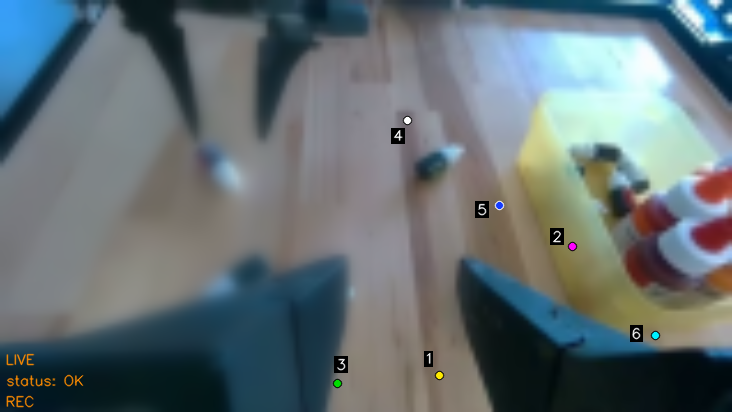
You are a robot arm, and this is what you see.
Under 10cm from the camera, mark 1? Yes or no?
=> No
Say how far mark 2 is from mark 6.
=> 8.5cm
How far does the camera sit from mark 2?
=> 27.0cm
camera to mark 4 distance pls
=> 35.9cm
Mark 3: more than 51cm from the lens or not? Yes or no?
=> No
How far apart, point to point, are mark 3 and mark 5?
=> 19.1cm
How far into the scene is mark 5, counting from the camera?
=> 31.4cm
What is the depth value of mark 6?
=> 26.2cm
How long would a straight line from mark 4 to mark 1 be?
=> 22.9cm
